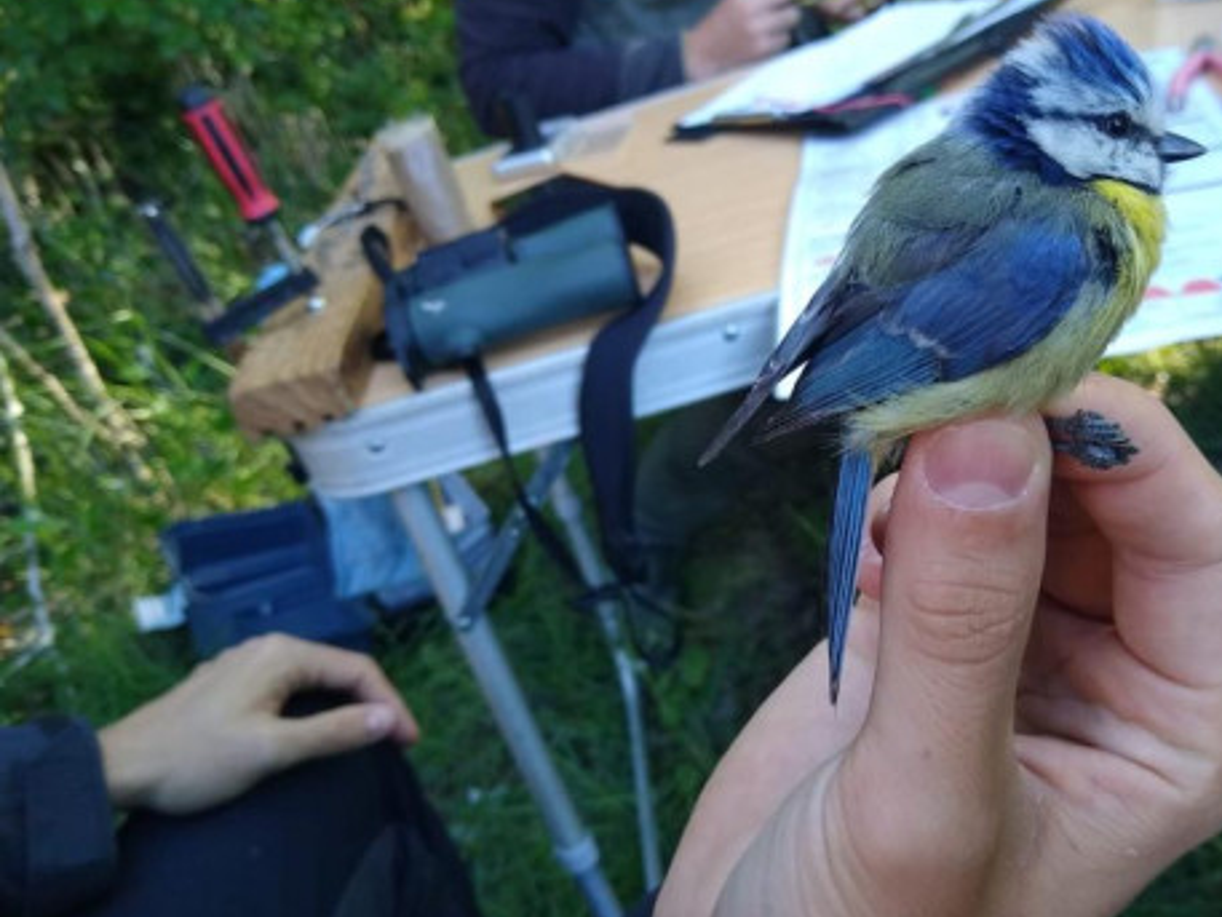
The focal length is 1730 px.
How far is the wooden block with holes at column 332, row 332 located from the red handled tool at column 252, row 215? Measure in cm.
Just about 14.0 centimetres.
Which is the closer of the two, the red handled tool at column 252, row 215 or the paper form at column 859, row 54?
The nearer one is the red handled tool.
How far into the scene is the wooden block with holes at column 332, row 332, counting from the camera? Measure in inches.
I'd say 35.9 inches.
